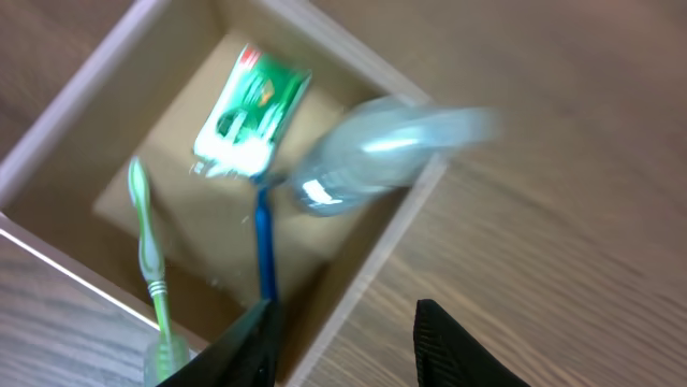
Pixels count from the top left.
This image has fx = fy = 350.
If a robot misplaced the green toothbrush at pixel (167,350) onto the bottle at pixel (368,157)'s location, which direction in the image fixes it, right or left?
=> left
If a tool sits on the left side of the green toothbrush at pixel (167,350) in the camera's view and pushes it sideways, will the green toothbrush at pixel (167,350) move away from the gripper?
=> no
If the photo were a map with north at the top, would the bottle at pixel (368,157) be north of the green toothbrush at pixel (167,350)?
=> yes
